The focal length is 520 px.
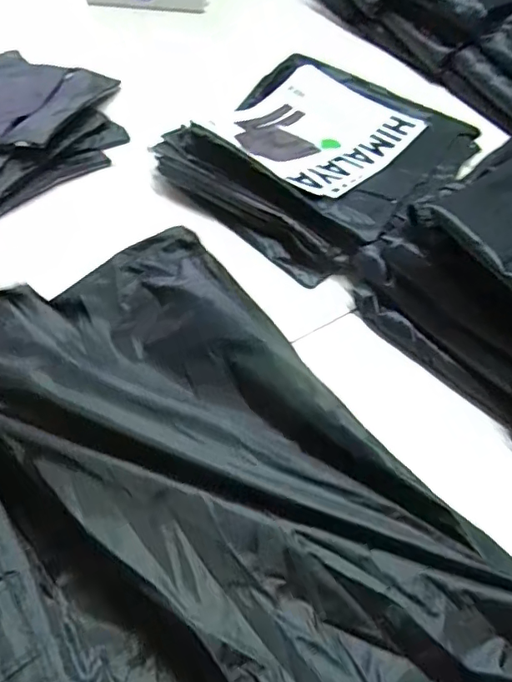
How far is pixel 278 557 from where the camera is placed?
0.327m

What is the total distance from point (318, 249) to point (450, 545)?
362mm

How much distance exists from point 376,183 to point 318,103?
0.665ft

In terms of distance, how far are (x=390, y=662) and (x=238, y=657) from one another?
90mm

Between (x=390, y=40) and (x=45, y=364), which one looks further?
(x=390, y=40)

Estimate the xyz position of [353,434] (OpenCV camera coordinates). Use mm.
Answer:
(78, 74, 411)

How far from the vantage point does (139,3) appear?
99.7 cm

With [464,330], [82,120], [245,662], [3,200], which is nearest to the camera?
[245,662]

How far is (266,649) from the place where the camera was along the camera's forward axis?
0.306 m

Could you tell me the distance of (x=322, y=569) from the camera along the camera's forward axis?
32.3cm

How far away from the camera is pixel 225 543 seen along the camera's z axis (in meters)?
0.331

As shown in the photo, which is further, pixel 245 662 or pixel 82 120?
pixel 82 120

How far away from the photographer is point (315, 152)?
69.6 centimetres

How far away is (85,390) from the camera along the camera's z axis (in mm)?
348

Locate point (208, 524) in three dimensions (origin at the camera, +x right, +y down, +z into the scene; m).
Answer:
(-0.031, 0.119, 0.336)

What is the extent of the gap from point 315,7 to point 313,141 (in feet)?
1.755

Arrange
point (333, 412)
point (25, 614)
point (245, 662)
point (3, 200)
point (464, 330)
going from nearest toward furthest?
point (245, 662), point (25, 614), point (333, 412), point (464, 330), point (3, 200)

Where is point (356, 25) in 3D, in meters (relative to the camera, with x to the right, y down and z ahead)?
(0.200, -0.627, 1.029)

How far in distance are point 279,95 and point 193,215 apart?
269mm

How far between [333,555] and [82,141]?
609mm

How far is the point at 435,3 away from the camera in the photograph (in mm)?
853

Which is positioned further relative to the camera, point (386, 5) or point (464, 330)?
point (386, 5)

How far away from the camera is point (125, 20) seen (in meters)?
1.027
